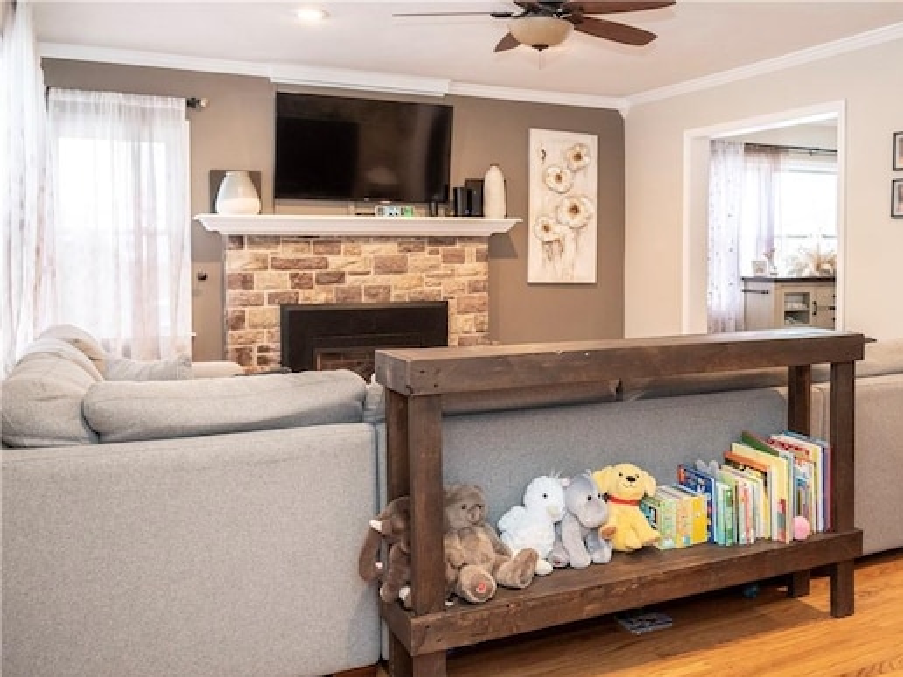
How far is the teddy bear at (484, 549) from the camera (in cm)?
230.7
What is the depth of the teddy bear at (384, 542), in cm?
219.3
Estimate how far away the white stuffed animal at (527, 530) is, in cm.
243.4
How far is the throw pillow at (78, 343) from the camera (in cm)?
345.1
